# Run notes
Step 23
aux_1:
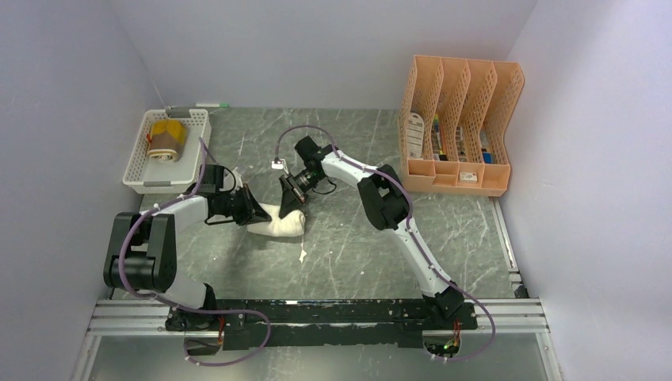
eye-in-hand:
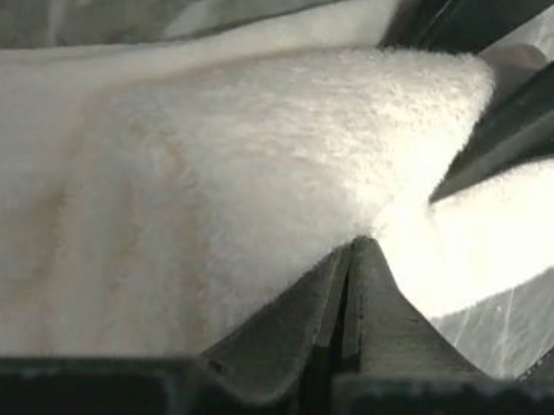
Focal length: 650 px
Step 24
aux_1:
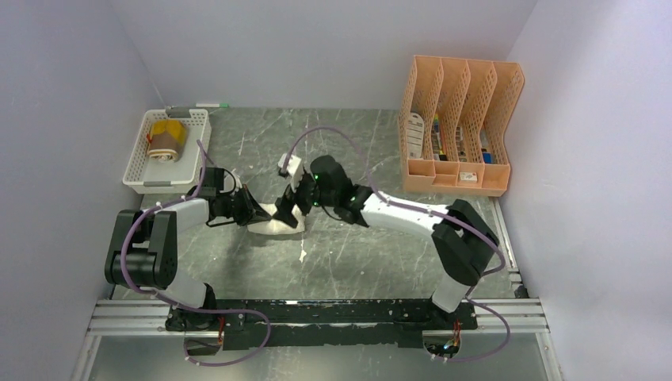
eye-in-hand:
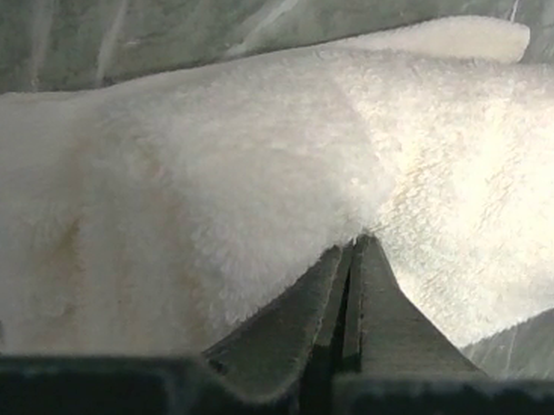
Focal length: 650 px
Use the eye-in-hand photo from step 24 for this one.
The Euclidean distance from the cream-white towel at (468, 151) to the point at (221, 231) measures 58 mm.
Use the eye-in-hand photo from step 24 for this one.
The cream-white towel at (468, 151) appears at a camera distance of 138 mm.
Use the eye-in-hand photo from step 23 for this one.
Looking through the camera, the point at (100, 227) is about 129 mm away.
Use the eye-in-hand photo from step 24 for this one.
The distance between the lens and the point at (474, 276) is 155 mm.
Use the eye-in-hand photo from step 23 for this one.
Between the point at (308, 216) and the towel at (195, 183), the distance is 22 mm.
